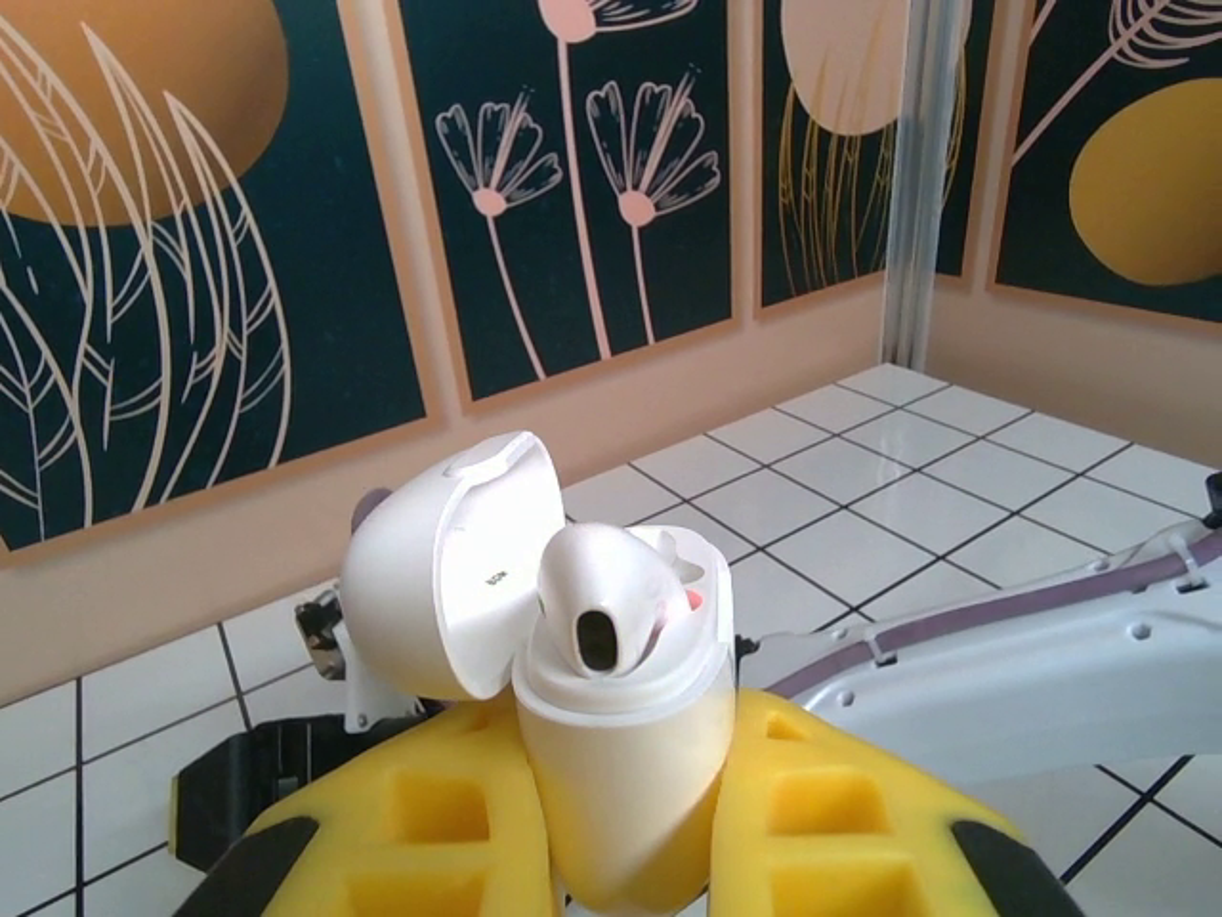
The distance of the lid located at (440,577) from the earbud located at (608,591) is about 1.6 centimeters.
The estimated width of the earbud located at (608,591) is 1.3 centimeters.
